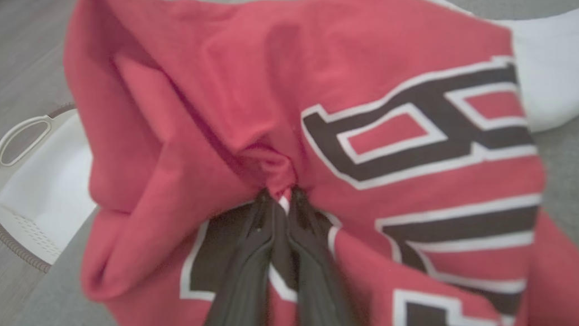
Taking 22 centimetres as the threshold, is the white laundry basket @ column 34, row 182 beyond it from the camera? Yes
Taking 60 centimetres as the threshold, is the spot at column 6, row 46 beyond it from the camera? Yes
Taking 44 centimetres as the threshold, is the spot at column 43, row 73 beyond it from the camera? Yes
Taking 25 centimetres as the threshold, is the spot at column 51, row 236 beyond it from the camera? Yes
Taking 60 centimetres as the threshold, is the spot at column 58, row 33 beyond it from the camera? Yes
